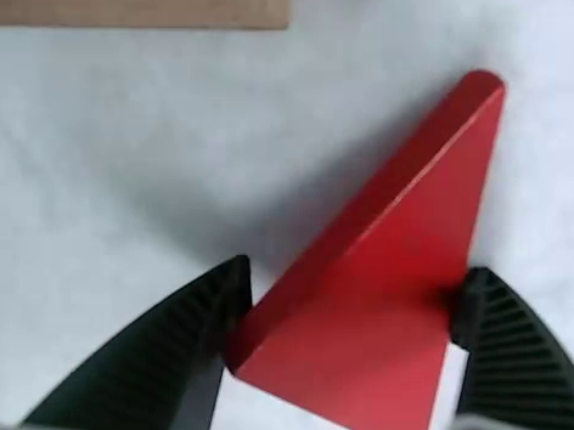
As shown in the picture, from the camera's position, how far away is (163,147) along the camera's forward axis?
0.105 meters

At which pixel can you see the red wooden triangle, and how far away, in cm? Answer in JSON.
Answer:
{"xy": [398, 210], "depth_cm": 9.5}

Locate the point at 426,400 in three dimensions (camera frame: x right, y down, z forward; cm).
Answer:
(3.1, 4.1, 12.3)

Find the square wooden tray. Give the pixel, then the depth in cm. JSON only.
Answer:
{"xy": [83, 9], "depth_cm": 8.5}

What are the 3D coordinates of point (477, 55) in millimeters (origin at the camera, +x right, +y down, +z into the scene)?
(32, -27, 91)

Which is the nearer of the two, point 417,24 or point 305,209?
point 417,24

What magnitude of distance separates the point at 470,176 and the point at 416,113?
14 mm

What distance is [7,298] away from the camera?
0.130 meters

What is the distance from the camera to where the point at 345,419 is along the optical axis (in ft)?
0.386

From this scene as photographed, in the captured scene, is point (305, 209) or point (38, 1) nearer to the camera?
point (38, 1)

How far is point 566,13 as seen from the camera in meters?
0.086

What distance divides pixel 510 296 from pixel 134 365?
2.75 inches

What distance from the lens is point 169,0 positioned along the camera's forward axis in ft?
0.270

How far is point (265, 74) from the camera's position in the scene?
0.314ft

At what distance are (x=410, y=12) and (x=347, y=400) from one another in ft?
0.250

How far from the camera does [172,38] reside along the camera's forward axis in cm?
9.4

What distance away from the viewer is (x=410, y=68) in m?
0.093
